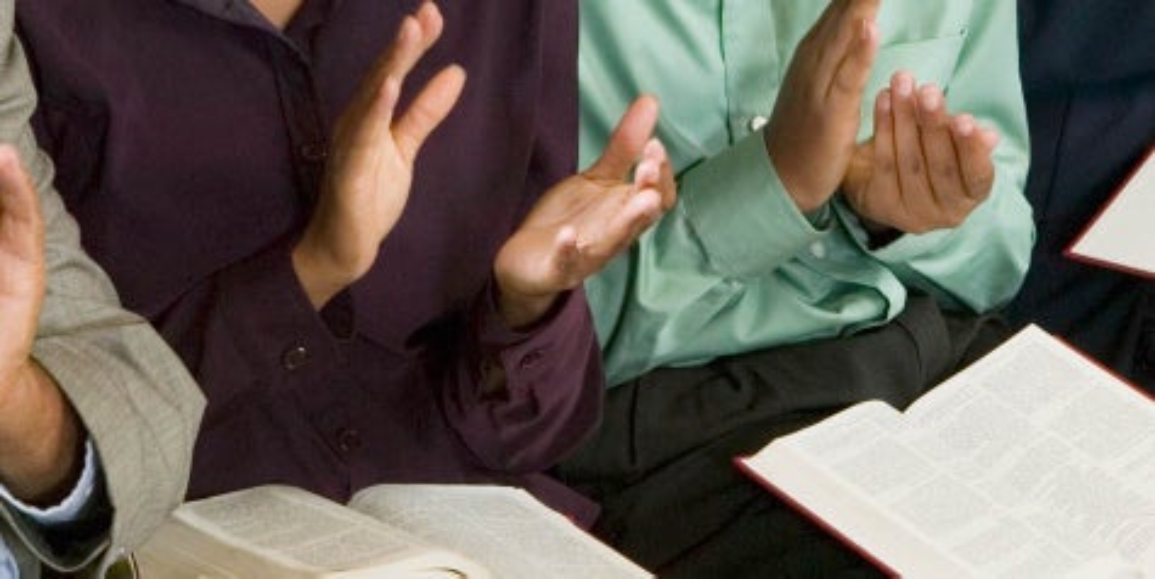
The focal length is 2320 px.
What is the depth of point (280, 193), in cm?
133.6
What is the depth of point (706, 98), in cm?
154.2
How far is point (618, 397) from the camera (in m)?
1.528
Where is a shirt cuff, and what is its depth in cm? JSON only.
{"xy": [745, 210], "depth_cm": 148.3}
